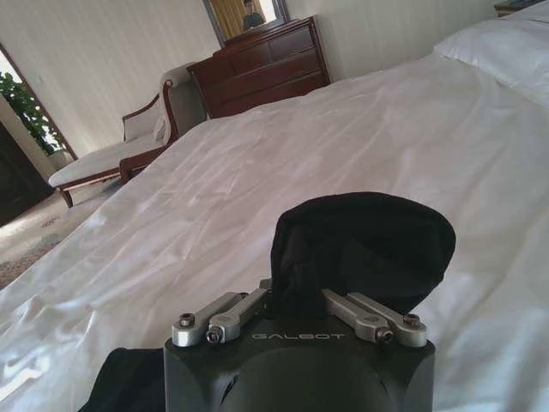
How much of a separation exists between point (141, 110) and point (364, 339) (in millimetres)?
3950

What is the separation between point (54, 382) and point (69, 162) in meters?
4.801

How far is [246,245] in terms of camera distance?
559 mm

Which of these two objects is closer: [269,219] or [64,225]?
[269,219]

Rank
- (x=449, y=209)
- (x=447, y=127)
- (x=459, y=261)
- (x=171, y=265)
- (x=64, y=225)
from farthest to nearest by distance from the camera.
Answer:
(x=64, y=225) > (x=447, y=127) > (x=171, y=265) > (x=449, y=209) > (x=459, y=261)

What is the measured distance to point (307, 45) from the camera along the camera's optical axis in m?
2.705

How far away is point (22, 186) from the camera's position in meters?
4.266

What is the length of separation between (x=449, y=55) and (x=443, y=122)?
64.6 centimetres

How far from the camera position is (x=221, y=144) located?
115.8 centimetres

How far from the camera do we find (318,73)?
2.795 metres

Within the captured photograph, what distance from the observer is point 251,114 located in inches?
54.62

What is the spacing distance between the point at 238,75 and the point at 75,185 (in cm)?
207.8

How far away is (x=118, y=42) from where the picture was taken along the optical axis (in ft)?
11.146

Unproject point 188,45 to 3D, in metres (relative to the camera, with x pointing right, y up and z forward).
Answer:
(-0.816, 1.613, 3.305)

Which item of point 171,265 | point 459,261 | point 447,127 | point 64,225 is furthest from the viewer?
point 64,225

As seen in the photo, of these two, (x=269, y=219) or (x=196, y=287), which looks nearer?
(x=196, y=287)

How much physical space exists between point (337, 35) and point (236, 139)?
8.021 ft

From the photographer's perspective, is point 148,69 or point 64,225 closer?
point 64,225

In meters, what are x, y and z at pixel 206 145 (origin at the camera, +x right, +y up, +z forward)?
(-0.237, 0.232, 1.233)

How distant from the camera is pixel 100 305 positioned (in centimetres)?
56.4

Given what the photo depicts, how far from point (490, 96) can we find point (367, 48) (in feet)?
8.797

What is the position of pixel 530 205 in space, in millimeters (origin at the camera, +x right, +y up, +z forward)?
(319, 4, 409)

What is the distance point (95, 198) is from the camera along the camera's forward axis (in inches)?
141.41
